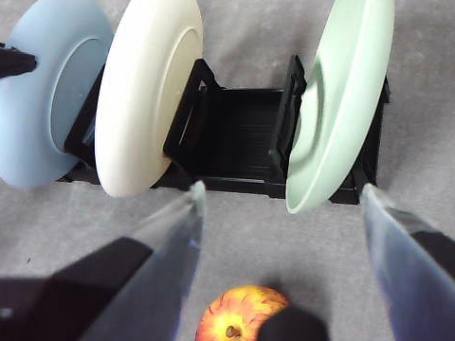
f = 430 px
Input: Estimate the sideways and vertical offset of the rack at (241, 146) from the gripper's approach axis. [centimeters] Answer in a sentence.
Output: To center the rack at (241, 146) on the tool axis, the gripper moves 4.5 cm left and 11.8 cm down.
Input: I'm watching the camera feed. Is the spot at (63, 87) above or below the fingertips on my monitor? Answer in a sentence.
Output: The spot at (63, 87) appears above the fingertips in the photo.
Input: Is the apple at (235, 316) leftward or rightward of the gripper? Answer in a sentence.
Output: To reach the apple at (235, 316), the hand has to go left.
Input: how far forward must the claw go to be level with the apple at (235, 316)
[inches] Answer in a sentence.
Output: The remaining forward travel before the fingers are even with the apple at (235, 316) is 4.2 in.
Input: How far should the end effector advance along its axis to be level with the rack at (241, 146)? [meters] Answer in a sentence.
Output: To be level with the rack at (241, 146), the gripper must still advance 0.286 m.
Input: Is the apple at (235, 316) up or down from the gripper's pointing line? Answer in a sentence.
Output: In the tool frame, the vertical direction toward the apple at (235, 316) is down.
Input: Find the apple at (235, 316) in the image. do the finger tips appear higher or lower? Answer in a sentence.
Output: In the image, the finger tips appear higher than the apple at (235, 316).
